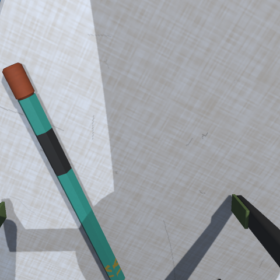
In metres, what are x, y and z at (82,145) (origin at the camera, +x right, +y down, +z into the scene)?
(-0.026, 0.003, 0.144)

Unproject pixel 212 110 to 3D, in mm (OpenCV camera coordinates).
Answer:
(30, -12, 141)

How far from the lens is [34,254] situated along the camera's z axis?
167 mm

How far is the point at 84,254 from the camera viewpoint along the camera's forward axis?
0.168 metres

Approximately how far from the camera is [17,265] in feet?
0.555

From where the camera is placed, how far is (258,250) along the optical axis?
17.1 centimetres

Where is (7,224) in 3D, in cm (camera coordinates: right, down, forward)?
(-6.7, 4.3, 15.8)

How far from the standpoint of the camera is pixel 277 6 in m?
0.126

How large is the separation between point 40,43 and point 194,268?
0.442 ft

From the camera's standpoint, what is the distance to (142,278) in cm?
17.6

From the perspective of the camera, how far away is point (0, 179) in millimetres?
148

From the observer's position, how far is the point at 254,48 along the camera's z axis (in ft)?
0.432

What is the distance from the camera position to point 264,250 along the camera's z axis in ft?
0.562
